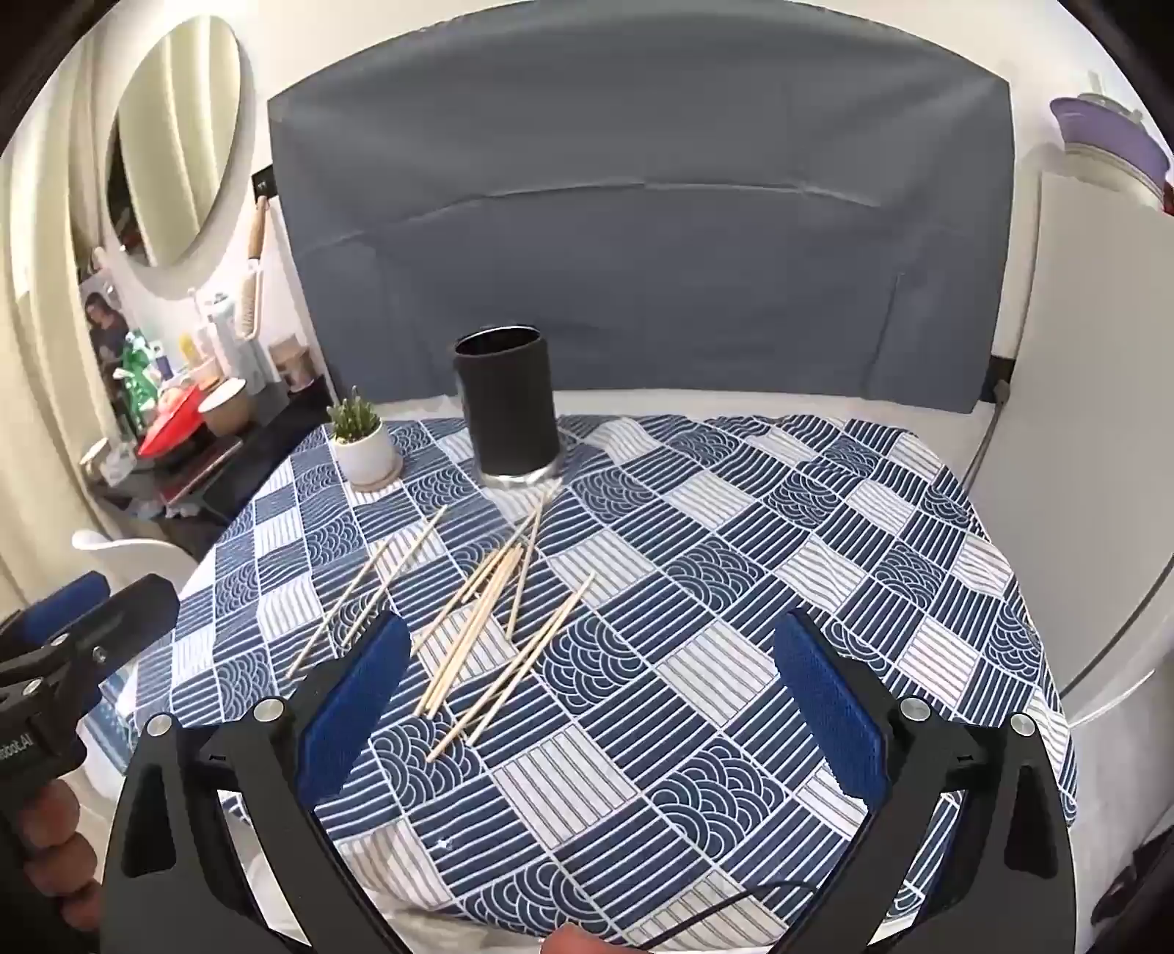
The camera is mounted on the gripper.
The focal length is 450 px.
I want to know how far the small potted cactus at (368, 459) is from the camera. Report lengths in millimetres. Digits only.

513

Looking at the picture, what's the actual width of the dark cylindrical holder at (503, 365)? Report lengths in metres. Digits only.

0.099

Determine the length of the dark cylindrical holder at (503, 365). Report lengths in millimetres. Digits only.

189

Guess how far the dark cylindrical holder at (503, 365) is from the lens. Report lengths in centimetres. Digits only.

43.8

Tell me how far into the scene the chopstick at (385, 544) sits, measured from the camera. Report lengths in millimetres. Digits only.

444

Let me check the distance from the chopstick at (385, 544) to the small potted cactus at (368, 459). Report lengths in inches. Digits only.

5.2

